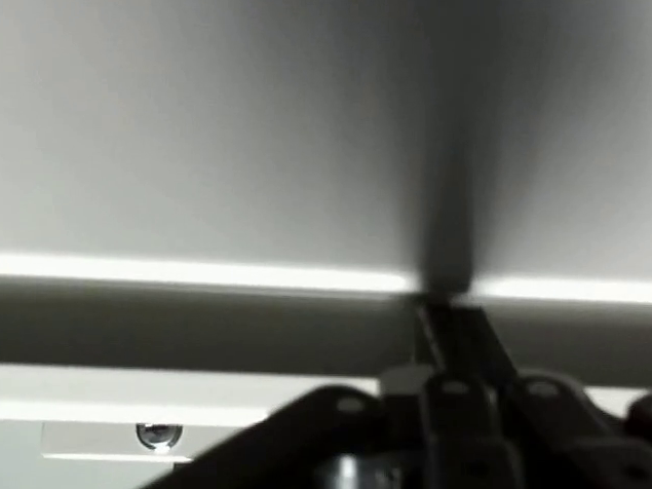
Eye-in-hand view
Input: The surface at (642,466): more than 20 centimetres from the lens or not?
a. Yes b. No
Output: b
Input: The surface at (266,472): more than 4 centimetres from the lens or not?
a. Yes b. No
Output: a
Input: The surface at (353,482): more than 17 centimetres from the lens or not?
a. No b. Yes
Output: a
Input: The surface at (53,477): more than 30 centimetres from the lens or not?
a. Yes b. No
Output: a
